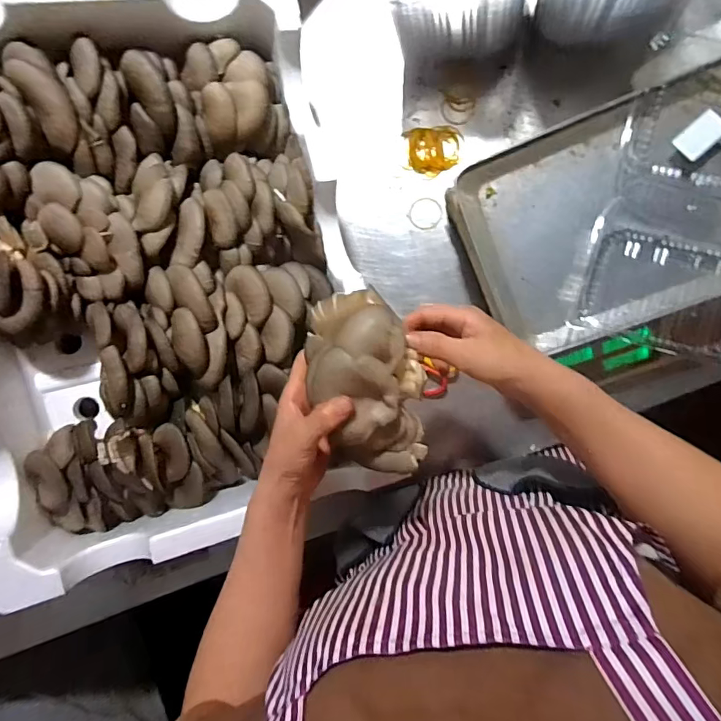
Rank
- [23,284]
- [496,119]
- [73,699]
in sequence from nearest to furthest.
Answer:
1. [23,284]
2. [496,119]
3. [73,699]

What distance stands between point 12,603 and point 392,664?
0.375 metres

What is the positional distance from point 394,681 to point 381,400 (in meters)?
0.200

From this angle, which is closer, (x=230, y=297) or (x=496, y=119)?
(x=230, y=297)

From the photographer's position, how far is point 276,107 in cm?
57.4

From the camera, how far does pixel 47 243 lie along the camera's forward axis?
0.510 m

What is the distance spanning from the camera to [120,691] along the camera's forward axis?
4.006 ft

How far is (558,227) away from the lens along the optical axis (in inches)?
21.64

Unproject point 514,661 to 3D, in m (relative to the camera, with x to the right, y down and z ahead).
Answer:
(0.090, 0.176, 0.283)

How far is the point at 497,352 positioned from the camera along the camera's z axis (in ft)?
1.385

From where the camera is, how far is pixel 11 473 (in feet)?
1.592

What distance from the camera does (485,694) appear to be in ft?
0.902

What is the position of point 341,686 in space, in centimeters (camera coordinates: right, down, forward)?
(-1.2, 19.9, 29.3)

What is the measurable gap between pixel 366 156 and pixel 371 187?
0.154 ft

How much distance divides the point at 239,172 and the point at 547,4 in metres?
0.386

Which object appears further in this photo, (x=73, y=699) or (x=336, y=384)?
(x=73, y=699)

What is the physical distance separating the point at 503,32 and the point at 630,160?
21.8cm

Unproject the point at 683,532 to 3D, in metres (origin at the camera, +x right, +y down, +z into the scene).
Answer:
(0.260, 0.139, 0.388)

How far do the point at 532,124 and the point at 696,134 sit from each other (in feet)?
0.641

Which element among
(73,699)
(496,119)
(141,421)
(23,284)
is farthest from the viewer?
(73,699)

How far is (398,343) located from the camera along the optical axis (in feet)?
1.345

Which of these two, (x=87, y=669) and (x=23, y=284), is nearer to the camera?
(x=23, y=284)

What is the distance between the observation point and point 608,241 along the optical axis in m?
0.536
